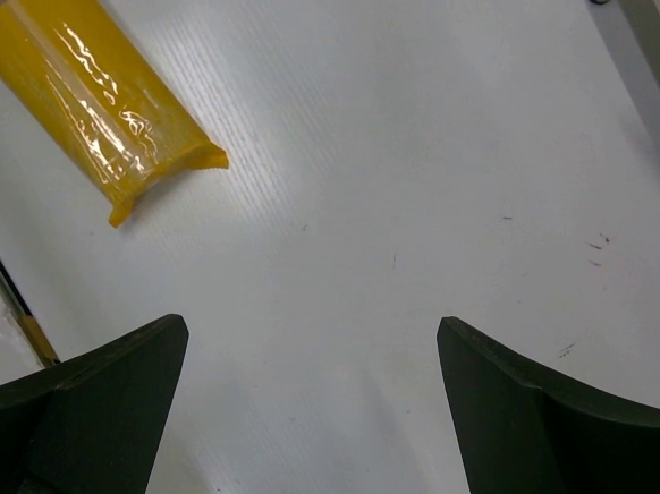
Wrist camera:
- fingertip distance (the yellow spaghetti packet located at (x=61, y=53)): 26.2 centimeters
